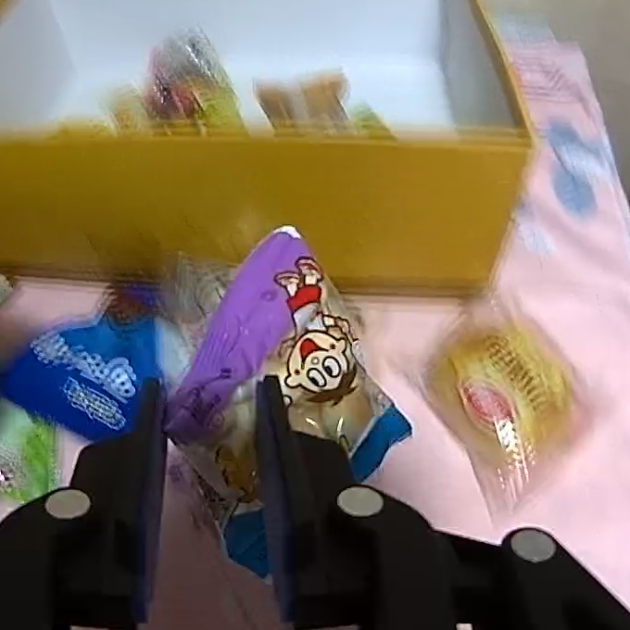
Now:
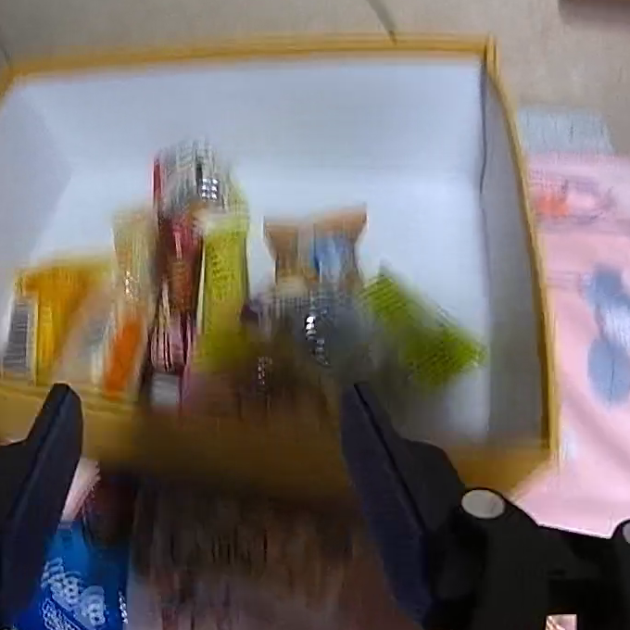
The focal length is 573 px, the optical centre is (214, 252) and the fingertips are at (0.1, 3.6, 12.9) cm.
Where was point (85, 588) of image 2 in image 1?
[110, 361]
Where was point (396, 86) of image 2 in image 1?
out of view
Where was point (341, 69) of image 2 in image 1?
out of view
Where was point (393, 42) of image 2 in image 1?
out of view
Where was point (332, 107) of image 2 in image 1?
out of view
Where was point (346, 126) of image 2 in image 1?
[325, 6]
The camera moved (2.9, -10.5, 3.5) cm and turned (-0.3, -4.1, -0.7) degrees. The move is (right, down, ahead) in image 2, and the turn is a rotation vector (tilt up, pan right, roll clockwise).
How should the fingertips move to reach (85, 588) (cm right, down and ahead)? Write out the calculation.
Match in image 1: (110, 361)
Lens distortion: too large to triangulate
Depth ≈ 22.2 cm
Right of the camera ≈ -5.8 cm
Down from the camera ≈ 15.2 cm
From the fingertips = (right, down, depth) − fingertips = (-5.8, 15.2, 22.2) − (0.1, 3.6, 12.9) = (-5.9, 11.6, 9.3) cm
Between the fingers? no
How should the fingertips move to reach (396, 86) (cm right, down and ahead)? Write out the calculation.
Match in image 1: out of view, so can't triangulate
Depth ≈ 31.4 cm
Right of the camera ≈ 10.7 cm
Down from the camera ≈ -9.7 cm
From the fingertips = (right, down, depth) − fingertips = (10.7, -9.7, 31.4) − (0.1, 3.6, 12.9) = (10.6, -13.3, 18.5) cm
Between the fingers? no
